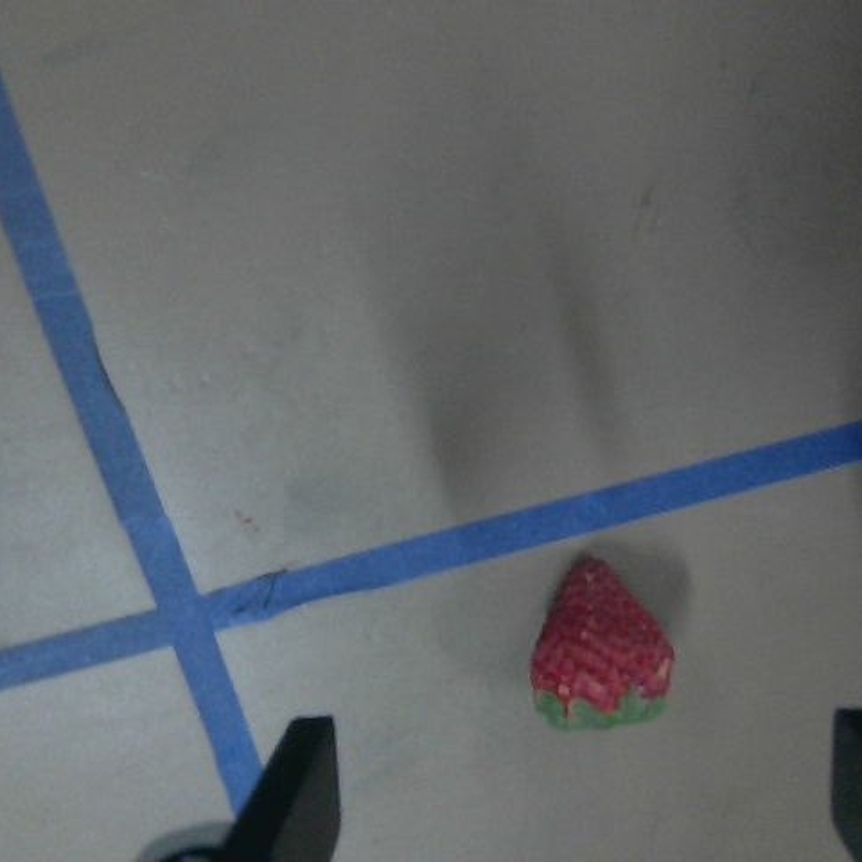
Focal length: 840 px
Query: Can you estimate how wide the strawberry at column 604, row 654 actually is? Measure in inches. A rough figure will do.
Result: 1 in
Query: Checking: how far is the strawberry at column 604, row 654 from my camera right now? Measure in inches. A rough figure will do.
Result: 7 in
